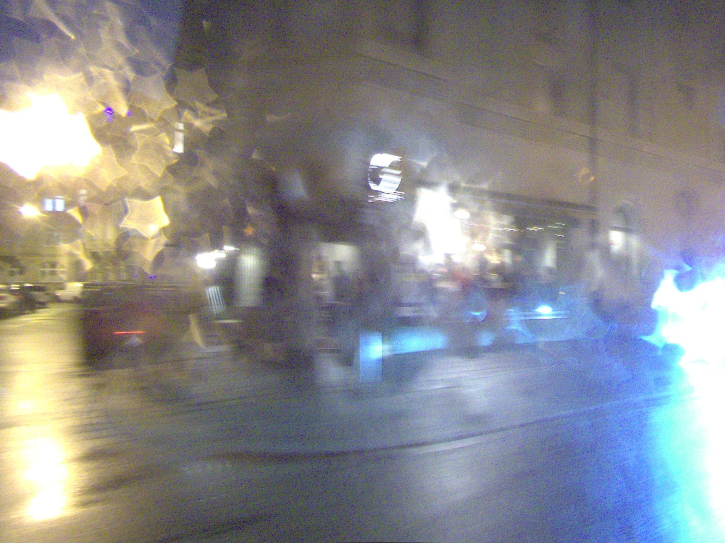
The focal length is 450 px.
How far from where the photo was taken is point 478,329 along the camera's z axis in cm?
961

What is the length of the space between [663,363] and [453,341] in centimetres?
383

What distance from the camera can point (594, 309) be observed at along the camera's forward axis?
31.9 feet

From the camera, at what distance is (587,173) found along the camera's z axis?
11.5 meters

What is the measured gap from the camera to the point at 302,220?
27.3ft

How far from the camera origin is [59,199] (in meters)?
51.1

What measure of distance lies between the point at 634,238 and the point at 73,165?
55.4 m

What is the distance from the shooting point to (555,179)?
1096cm

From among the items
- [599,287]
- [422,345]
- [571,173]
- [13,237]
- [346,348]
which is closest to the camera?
[346,348]

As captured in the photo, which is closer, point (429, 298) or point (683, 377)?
point (683, 377)

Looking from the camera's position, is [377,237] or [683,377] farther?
[377,237]

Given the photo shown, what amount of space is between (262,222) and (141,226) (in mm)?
1959

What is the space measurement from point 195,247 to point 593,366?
9.33 m

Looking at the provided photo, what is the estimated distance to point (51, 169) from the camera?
166 ft

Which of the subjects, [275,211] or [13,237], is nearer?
[275,211]

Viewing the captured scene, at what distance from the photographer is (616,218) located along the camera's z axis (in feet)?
46.8

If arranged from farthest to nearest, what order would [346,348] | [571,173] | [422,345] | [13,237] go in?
[13,237] > [571,173] > [422,345] > [346,348]

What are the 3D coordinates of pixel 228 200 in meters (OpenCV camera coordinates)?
(-2.41, -1.23, 8.23)

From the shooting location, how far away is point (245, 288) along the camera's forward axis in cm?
1210

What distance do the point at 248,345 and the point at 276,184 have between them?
3.21 m

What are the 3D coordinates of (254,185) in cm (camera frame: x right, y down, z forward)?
(-204, -158, 862)

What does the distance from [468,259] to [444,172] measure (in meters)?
4.54

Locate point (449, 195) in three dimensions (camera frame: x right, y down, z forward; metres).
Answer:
(1.80, -1.51, 9.11)
